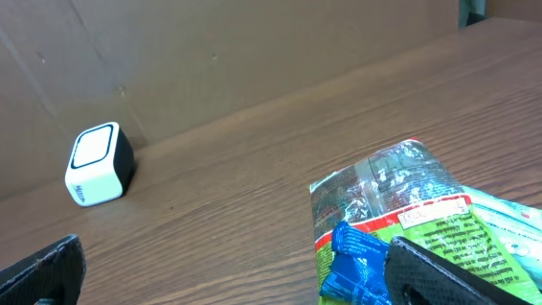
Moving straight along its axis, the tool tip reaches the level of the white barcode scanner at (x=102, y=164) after 35.4 centimetres.
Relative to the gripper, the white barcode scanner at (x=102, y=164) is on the left.
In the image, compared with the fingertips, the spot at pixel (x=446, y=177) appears higher.
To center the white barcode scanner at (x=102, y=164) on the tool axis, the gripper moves 20.7 centimetres to the left and 16.9 centimetres down.
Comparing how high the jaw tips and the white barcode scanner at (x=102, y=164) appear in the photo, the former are lower.
